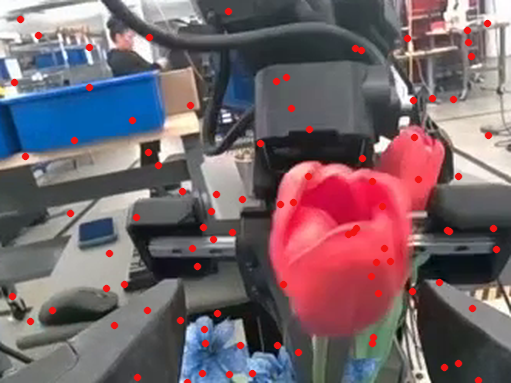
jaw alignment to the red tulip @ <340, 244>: Right: 12 mm; up: 1 mm.
